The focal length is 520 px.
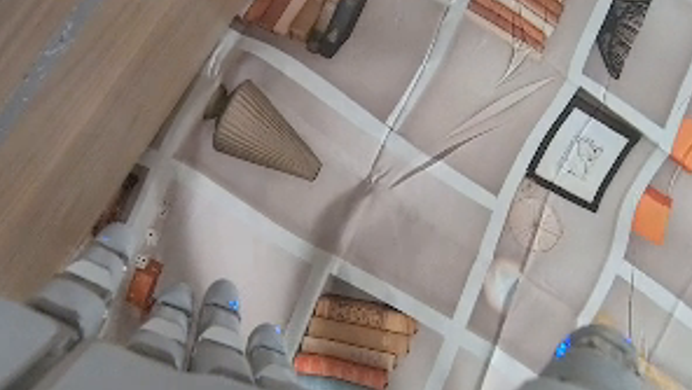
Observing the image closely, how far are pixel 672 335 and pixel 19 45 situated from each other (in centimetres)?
70.2

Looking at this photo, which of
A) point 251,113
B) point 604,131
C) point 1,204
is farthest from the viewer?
point 604,131

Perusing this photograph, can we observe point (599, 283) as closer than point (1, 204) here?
No

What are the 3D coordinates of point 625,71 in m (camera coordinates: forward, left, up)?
(0.683, -0.324, 0.131)

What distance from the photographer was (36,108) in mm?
266

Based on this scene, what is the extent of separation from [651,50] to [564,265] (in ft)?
0.89

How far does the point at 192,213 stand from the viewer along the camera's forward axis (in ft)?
1.66

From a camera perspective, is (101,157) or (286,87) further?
(286,87)

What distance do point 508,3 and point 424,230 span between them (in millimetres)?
269

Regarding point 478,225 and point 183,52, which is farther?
point 478,225

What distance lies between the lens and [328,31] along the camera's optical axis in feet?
1.91

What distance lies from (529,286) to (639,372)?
6.14 inches

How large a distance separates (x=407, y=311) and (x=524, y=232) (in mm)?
166

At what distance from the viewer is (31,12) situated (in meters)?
0.22

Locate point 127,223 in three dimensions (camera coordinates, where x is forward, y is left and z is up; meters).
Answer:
(0.491, 0.218, -0.026)

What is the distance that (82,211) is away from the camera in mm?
426

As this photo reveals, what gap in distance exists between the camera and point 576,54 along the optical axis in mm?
667

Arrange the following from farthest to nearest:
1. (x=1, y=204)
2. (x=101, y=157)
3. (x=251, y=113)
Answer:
(x=251, y=113) → (x=101, y=157) → (x=1, y=204)

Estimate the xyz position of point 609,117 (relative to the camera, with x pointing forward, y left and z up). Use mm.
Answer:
(665, -300, 79)

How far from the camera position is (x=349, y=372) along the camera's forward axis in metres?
0.54

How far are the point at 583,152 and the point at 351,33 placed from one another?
30.1 cm

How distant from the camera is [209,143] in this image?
1.711 ft

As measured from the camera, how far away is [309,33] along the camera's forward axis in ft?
1.89
